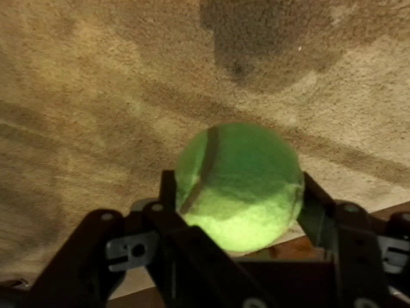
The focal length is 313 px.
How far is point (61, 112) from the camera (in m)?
0.268
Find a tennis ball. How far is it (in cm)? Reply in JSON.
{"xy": [244, 160], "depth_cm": 13.0}
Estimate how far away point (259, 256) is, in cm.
36.9
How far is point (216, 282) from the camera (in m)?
0.076
